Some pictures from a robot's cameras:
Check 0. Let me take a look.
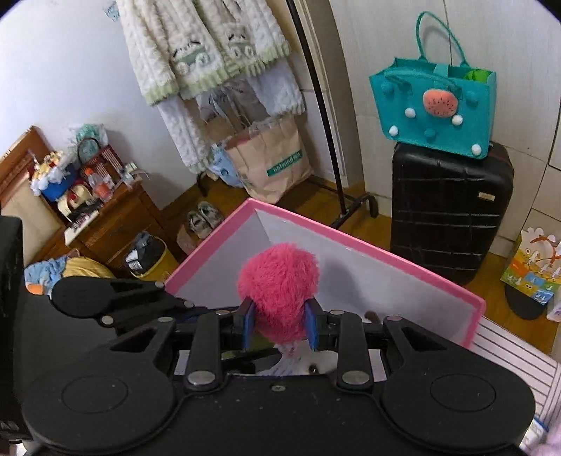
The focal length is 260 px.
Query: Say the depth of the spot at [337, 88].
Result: 37 inches
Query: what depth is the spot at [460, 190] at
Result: 21 inches
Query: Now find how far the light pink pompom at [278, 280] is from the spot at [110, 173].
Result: 48 inches
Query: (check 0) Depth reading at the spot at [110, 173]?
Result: 40 inches
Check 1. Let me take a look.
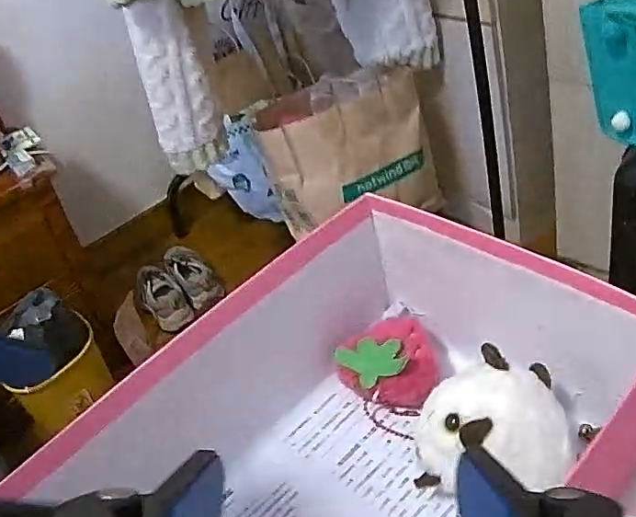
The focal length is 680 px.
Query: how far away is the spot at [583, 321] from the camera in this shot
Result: 13 inches
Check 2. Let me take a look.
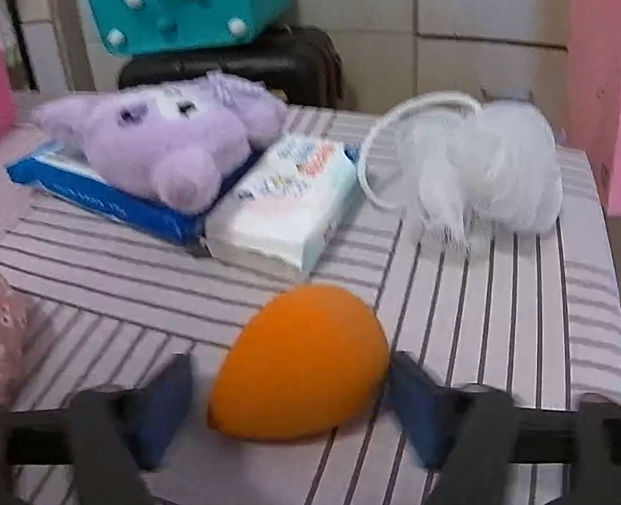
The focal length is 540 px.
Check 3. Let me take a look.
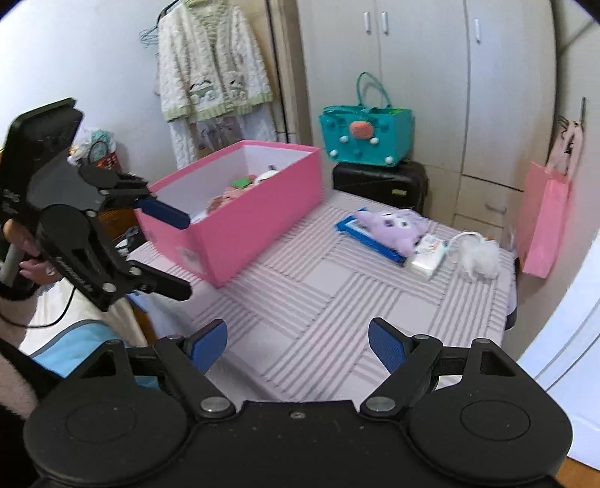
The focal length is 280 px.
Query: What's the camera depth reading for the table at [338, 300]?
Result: 14 inches
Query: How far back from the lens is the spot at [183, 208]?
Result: 20 inches
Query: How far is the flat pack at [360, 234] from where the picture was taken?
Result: 17 inches
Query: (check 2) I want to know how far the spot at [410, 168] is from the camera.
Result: 9 inches
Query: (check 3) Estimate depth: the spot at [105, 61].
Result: 40 inches
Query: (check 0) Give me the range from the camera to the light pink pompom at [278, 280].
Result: 5 inches
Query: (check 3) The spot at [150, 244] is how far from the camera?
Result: 20 inches
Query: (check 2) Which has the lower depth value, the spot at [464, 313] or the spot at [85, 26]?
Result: the spot at [464, 313]
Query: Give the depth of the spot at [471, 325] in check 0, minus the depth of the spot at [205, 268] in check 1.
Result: -60 inches
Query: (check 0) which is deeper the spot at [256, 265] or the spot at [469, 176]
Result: the spot at [469, 176]
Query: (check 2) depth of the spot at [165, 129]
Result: 8 inches
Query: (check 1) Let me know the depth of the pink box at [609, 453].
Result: 11 inches
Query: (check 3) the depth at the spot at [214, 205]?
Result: 19 inches
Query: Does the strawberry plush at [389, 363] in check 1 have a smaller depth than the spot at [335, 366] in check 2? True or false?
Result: false
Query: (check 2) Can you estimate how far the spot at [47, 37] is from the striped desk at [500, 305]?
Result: 54 inches
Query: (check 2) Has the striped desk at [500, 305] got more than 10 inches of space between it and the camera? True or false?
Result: false
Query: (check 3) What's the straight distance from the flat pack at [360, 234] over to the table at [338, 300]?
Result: 5 inches
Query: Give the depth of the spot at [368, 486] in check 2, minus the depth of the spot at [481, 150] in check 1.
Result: -52 inches
